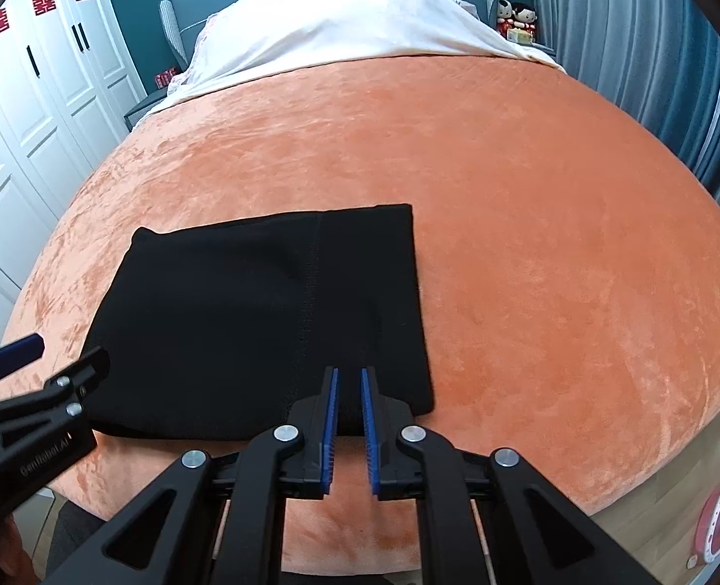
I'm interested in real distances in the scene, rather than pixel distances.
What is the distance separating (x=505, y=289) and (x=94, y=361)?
297 millimetres

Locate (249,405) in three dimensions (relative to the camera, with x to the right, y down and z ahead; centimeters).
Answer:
(-6.6, 6.8, 16.4)

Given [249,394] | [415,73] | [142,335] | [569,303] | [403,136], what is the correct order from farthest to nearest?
[415,73] > [403,136] > [569,303] > [142,335] > [249,394]

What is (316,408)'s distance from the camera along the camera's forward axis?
3.62 inches

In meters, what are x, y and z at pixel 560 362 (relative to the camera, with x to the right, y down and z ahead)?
(0.159, 0.054, 0.196)

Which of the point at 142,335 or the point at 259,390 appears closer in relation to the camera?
the point at 259,390

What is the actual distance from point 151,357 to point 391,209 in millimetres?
221

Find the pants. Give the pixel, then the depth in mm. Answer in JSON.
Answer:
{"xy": [262, 321], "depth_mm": 196}

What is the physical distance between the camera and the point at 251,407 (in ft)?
0.538

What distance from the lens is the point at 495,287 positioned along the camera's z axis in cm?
24.3

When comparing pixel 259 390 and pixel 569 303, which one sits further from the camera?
pixel 569 303

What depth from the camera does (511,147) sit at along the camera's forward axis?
1.248ft

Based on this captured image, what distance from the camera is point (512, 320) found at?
223 millimetres

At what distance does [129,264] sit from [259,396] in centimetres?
22.1

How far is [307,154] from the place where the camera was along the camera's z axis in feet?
1.340

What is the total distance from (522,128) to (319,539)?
24.25 inches

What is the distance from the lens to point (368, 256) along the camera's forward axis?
213 millimetres

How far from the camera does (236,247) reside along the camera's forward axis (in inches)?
9.42
